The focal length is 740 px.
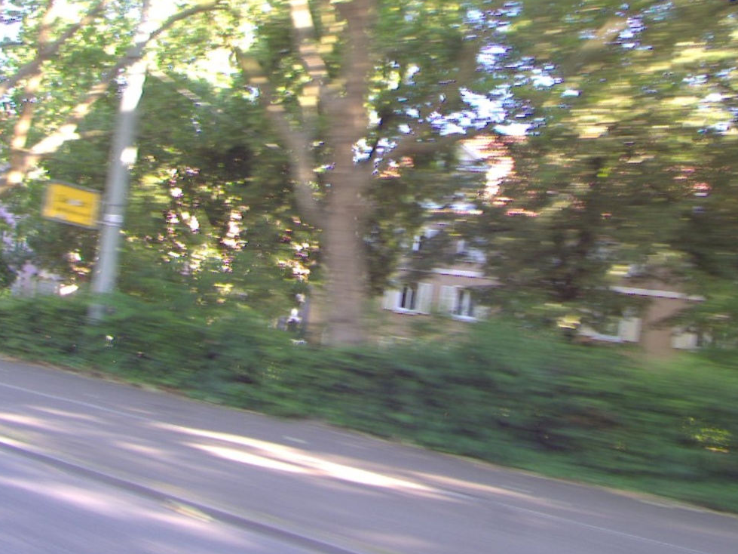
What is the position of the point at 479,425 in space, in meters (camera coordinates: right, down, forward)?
(1.43, 1.83, 9.45)

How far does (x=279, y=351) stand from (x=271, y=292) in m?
2.37

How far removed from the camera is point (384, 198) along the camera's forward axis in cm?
2949

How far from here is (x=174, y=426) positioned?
9228 mm

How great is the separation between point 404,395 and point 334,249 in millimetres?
2567

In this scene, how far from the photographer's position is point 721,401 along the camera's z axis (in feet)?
25.7

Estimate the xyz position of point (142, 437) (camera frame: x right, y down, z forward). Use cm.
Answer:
(-253, 172, 823)

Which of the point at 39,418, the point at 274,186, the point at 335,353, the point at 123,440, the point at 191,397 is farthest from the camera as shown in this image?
the point at 274,186

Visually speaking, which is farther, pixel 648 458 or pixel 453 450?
pixel 453 450

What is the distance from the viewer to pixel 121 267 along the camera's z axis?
1450cm

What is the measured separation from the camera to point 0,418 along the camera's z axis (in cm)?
837

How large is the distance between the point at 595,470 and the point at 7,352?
1161 cm

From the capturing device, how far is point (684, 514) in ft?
24.6

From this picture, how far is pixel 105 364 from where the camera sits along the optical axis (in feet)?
43.5

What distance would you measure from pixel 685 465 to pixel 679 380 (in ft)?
2.95

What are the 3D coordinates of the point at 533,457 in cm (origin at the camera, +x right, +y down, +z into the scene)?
(202, 214, 902)

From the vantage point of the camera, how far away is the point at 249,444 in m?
8.51

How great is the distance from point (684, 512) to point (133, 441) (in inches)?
234

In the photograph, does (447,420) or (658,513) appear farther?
(447,420)

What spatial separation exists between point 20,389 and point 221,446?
171 inches

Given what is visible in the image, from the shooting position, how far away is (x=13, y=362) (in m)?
14.0

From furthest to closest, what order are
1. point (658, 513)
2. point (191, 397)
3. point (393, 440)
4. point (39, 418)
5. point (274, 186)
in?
point (274, 186)
point (191, 397)
point (393, 440)
point (39, 418)
point (658, 513)

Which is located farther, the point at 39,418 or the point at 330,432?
the point at 330,432
